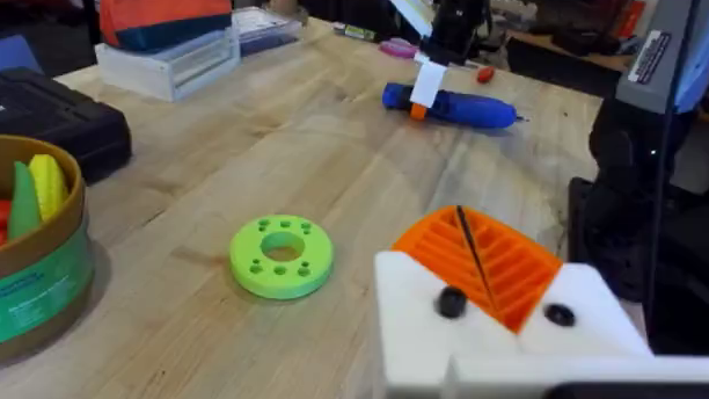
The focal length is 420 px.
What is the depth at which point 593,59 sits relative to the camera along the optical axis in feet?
5.31

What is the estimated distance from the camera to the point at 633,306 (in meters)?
0.40

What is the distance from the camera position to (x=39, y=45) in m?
2.65

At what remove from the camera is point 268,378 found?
0.29 m

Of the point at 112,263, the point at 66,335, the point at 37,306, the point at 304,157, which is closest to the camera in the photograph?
the point at 37,306

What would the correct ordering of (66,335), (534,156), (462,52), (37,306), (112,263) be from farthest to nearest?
(534,156) > (462,52) > (112,263) > (66,335) > (37,306)

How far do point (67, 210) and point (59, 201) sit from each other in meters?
0.04

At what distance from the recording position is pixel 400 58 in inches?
34.26

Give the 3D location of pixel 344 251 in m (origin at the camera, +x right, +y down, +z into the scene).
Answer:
(-0.009, 0.049, 0.400)

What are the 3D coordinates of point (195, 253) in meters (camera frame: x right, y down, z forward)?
(-0.140, 0.047, 0.370)

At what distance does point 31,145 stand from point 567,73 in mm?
1648

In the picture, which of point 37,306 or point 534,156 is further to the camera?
point 534,156

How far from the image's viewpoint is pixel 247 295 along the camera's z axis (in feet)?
1.13

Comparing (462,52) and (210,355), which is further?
(462,52)

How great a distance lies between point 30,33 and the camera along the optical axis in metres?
2.78

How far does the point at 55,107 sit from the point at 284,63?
41.2cm

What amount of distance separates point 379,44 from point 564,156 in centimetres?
47.4

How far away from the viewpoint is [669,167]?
0.40 metres

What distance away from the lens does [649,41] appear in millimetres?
379

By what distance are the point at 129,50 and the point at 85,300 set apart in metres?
0.38

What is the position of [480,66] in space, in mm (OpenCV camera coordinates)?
(271, -285, 911)

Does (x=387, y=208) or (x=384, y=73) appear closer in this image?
(x=387, y=208)

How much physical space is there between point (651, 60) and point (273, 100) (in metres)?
0.46
